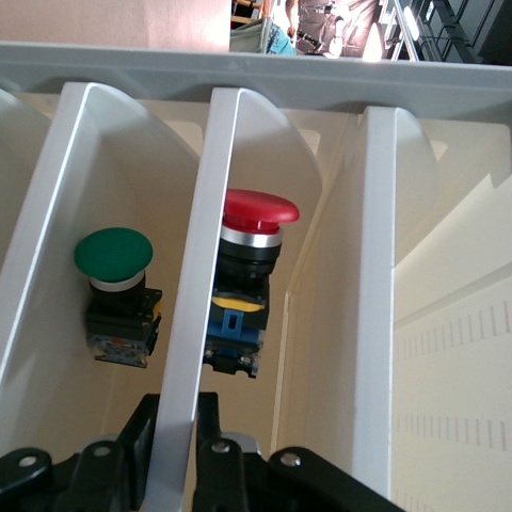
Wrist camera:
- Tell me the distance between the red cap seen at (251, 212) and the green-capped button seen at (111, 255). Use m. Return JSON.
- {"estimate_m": 0.077}
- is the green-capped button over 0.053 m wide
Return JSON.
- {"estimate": false}
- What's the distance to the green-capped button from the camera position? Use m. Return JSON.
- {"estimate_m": 0.201}
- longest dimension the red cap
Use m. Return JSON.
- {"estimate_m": 0.030}
